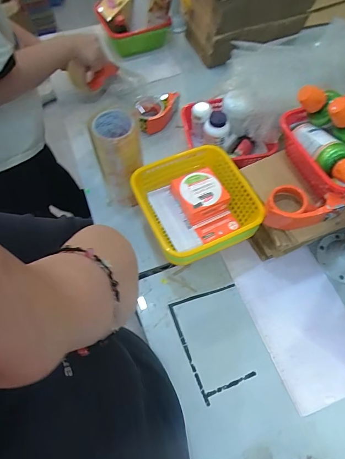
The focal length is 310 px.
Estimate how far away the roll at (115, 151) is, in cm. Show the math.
Endpoints: (109, 109), (132, 206)
Physical span ≈ 23.1 cm
Span in the image = √((132 - 109)² + (206 - 109)²) = 100 px
Depth = focal length × physical span / span in the image = 310 × 23.1 / 100 = 71.6 cm
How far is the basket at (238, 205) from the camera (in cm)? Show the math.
Endpoints: (148, 223), (247, 181)
Physical span ≈ 23.4 cm
Span in the image = √((247 - 148)² + (223 - 181)²) = 108 px
Depth = focal length × physical span / span in the image = 310 × 23.4 / 108 = 67.2 cm
